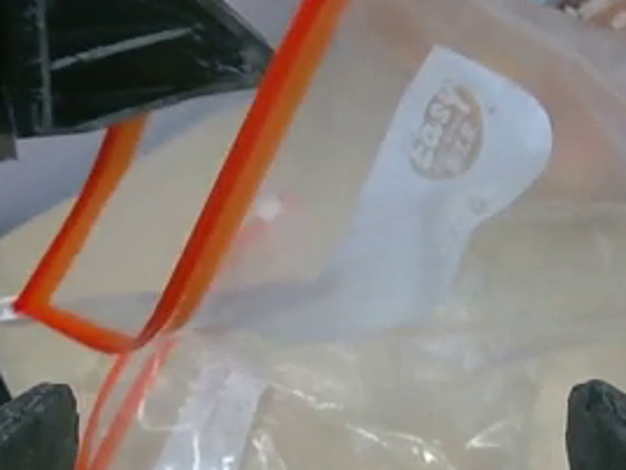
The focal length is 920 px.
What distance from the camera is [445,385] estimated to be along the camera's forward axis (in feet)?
1.90

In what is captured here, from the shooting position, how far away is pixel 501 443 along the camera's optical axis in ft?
1.79

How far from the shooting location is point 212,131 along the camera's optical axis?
0.78 metres

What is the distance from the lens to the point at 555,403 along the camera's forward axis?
21.93 inches

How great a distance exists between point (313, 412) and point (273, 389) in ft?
0.11

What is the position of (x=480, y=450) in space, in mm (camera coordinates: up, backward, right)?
(-131, -546, 102)

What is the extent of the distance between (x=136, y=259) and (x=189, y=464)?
187 mm

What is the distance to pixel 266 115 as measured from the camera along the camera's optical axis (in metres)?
0.23

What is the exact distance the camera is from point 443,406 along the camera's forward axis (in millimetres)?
570

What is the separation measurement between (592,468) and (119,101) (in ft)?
0.62

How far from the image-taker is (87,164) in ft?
2.61

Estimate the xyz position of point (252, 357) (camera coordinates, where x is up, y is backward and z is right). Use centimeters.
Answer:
(-8.4, -62.0, -4.1)

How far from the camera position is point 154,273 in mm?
689

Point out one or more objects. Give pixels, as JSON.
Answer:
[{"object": "zip-top bag", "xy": [499, 210]}]

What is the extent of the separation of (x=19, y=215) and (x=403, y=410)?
400 millimetres
